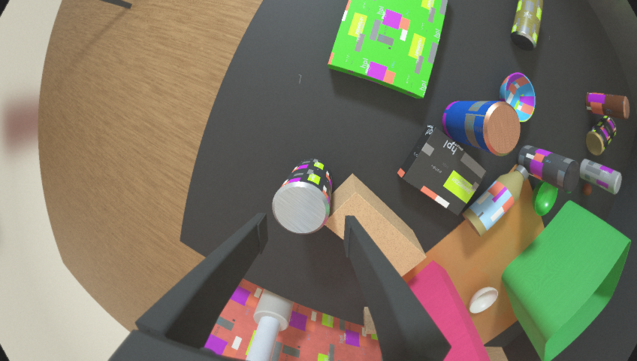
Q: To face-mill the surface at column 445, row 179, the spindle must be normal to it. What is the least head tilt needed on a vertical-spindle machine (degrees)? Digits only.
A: 0
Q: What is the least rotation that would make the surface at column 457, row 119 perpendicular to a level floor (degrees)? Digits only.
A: 0
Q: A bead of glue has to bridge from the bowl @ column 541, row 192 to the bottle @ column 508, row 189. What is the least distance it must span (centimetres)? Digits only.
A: 5.6
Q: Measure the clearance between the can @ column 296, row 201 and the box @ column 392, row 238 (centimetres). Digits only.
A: 0.8
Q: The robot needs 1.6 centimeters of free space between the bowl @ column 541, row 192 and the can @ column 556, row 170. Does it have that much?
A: yes
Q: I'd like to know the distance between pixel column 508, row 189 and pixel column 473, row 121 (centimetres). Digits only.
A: 17.2
